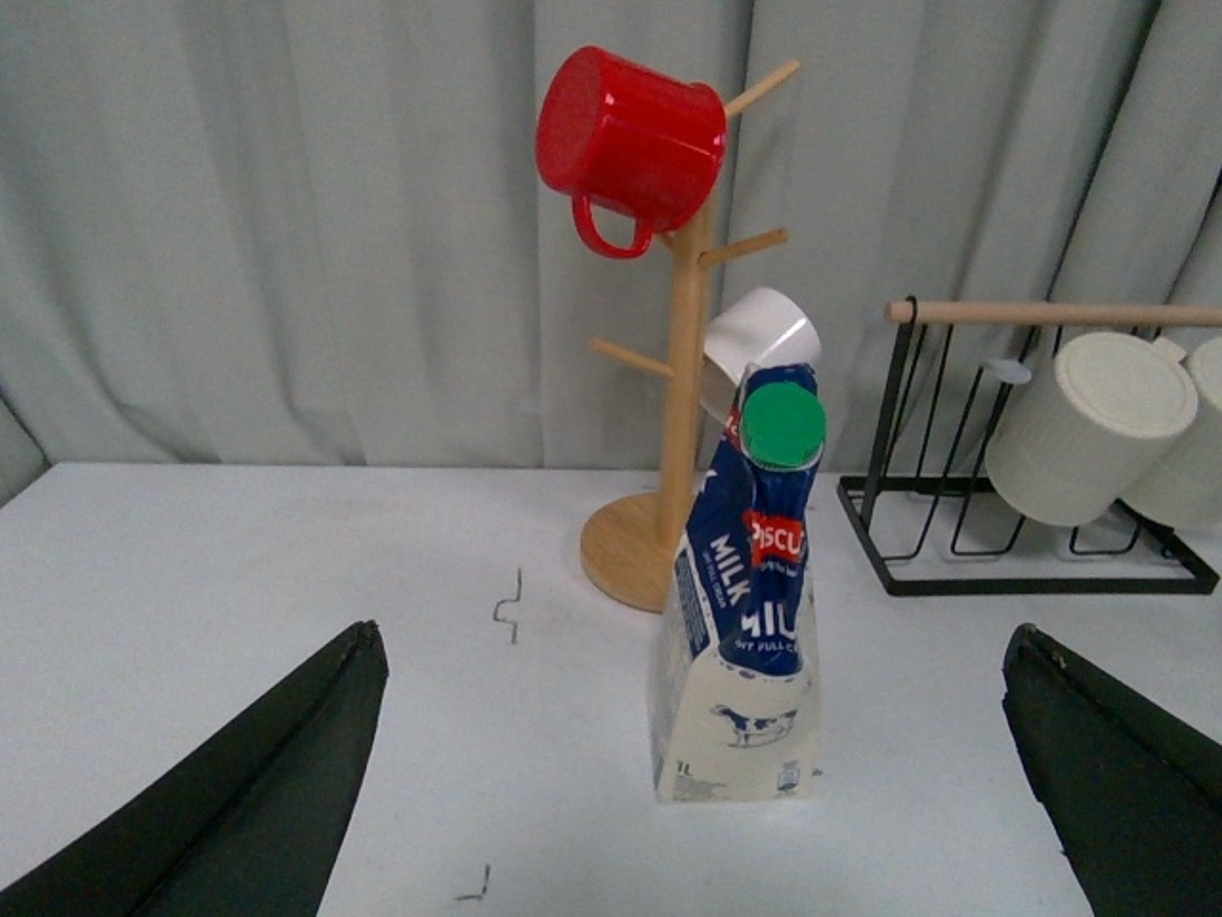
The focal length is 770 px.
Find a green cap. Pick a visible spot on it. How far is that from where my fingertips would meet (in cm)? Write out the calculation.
Where the fingertips would meet: pixel (678, 631), depth ≈ 10.2 cm
Green cap: pixel (783, 428), depth ≈ 25.4 cm
Forward = object depth − fingertip depth = 25.4 − 10.2 = 15.2 cm
Right of the fingertips ≈ 4.8 cm
Down from the fingertips ≈ -3.5 cm
Total distance = √(forward² + right² + down²) = √(15.2² + 4.8² + (-3.5)²) = 16.3 cm
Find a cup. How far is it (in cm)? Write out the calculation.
Position in the image: (631, 138)
Edges: (592, 248), (654, 72)
Span in the image = √((654 − 592)² + (248 − 72)²) = 187 px
Actual span ≈ 8.4 cm
Distance = focal length × actual span ÷ span in the image = 770 × 8.4 ÷ 187 = 34.6 cm
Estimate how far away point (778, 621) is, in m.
0.26
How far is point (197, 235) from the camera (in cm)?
49.3
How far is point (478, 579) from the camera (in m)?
0.51
